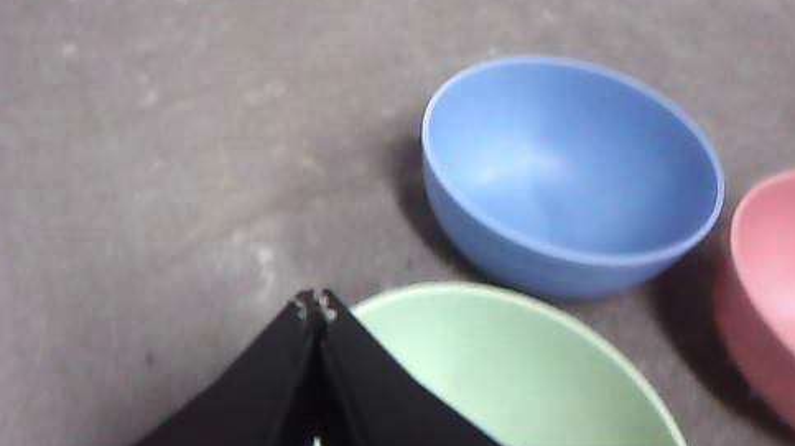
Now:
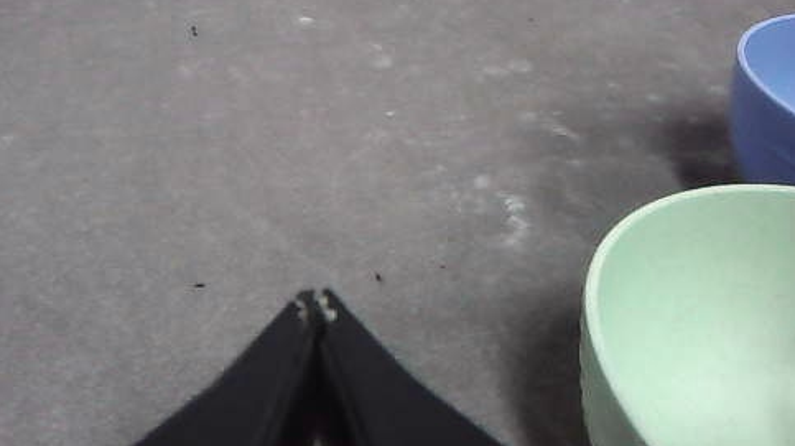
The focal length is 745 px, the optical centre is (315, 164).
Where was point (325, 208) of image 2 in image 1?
[99, 291]
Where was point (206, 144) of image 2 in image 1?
out of view
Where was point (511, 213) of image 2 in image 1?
[262, 266]
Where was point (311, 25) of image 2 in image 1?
[76, 56]
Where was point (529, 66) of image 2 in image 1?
[283, 87]
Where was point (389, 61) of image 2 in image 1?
[155, 97]
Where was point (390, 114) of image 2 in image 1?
[157, 165]
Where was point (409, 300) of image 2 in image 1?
[175, 379]
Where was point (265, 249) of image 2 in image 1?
[47, 348]
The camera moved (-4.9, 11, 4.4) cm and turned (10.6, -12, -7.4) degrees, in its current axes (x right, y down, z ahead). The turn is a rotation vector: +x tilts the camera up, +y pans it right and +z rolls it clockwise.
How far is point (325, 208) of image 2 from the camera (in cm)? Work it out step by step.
In image 1: (99, 291)
Lens distortion: small
With the camera's turn undone = (99, 291) rotated by (-10.6, 12, 7.4) degrees = (231, 411)
Parallax in y = 411 - 208 = 203 px
Pixels from centre = 411 - 164 = 247 px
Depth = (focal length × move down - pixels from centre × move ahead) / parallax = (745 × 11 - 247 × 4.4) / 203 = (8195 - 1086.8) / 203 = 7108.2 / 203 = 35.0 cm
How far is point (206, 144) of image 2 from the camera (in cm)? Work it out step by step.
In image 1: out of view, so can't triangulate
Depth by eye ≈ 39.8 cm
